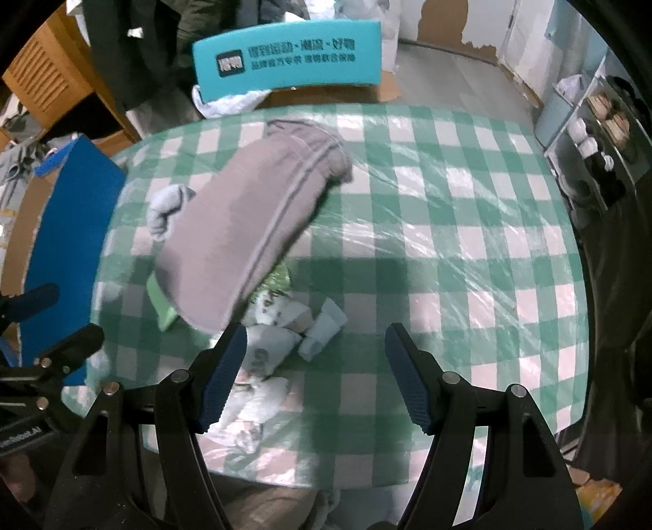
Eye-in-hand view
pixel column 495, row 177 camera distance (centimeters) ... 23
farther object (pixel column 433, row 405 | pixel column 268, row 352) ... pixel column 268, row 352
sensor-to-pixel column 146, row 84 distance (centimeters) ... 38
